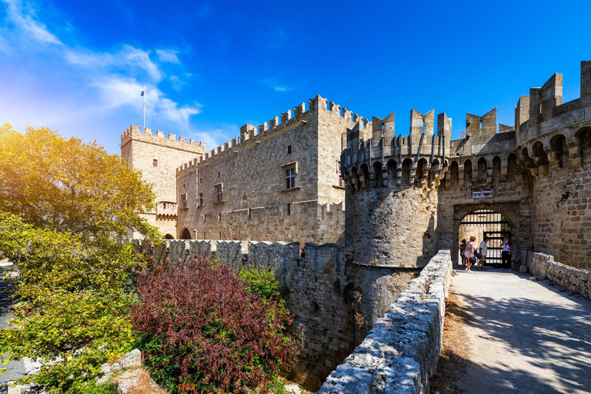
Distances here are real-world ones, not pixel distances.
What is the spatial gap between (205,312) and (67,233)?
289 inches

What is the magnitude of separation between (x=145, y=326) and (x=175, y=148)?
2242cm

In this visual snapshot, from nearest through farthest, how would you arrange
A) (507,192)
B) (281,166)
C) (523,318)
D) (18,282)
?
(523,318), (507,192), (18,282), (281,166)

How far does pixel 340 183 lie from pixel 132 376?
12099 millimetres

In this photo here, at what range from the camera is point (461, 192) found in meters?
10.1

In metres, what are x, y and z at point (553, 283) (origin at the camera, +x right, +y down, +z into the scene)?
(7.13, 2.39, 7.68)

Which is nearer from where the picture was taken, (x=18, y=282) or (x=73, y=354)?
(x=73, y=354)

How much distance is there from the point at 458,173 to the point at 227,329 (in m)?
9.70

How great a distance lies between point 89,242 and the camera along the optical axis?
13.6 m

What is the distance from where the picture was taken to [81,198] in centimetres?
1342

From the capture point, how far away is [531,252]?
924cm

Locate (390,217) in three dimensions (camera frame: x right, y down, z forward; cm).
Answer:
(295, 63, 865)

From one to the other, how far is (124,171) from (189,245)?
18.3ft

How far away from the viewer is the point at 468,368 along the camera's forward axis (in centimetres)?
350

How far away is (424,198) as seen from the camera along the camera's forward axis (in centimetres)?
883

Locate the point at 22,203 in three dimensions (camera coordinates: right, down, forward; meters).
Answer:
(-12.62, 0.30, 12.87)

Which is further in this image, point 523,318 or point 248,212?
point 248,212

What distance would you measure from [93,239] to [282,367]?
38.7ft

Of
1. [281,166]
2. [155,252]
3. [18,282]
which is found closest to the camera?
[18,282]

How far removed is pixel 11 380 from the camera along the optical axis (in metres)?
7.68

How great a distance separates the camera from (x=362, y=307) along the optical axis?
29.6 ft

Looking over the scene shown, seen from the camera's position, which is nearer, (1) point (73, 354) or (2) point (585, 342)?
(2) point (585, 342)

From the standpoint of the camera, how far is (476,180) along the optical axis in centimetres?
991
